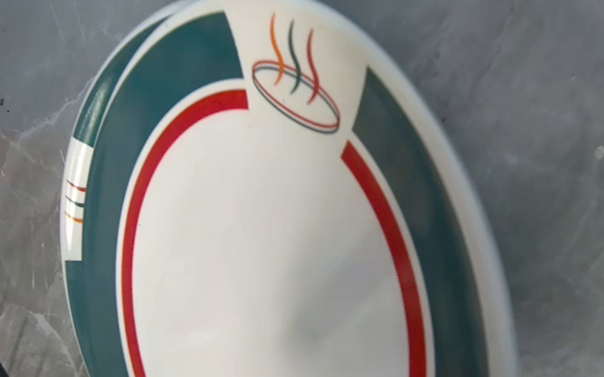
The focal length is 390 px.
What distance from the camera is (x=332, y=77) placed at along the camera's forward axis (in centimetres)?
11.0

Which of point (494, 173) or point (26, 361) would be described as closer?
point (494, 173)

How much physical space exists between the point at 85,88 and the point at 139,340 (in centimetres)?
12.7

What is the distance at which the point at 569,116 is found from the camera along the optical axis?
4.06 inches

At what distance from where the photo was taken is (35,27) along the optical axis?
0.820ft

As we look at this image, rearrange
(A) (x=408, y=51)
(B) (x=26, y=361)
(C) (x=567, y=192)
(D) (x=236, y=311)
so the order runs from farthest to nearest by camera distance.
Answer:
(B) (x=26, y=361)
(D) (x=236, y=311)
(A) (x=408, y=51)
(C) (x=567, y=192)

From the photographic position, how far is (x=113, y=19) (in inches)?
8.32

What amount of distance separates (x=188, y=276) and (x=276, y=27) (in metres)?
0.099

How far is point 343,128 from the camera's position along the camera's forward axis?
11.2 centimetres

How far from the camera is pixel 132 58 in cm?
15.3

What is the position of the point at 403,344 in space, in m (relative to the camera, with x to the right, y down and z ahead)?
(0.029, 0.042, 0.106)

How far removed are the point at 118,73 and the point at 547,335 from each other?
0.168 m

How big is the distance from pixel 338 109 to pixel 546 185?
64mm

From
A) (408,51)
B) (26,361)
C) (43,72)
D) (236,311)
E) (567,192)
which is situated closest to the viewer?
(567,192)

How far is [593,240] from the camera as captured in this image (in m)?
0.099

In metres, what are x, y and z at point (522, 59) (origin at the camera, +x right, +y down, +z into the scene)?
(0.064, -0.035, 0.110)

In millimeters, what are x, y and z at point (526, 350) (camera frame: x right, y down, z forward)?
(70, 47, 109)

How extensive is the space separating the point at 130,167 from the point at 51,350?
0.172 meters

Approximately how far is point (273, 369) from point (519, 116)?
0.118 meters

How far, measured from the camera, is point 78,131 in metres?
0.173

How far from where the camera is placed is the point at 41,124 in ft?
0.831

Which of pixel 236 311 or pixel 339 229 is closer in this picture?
pixel 339 229
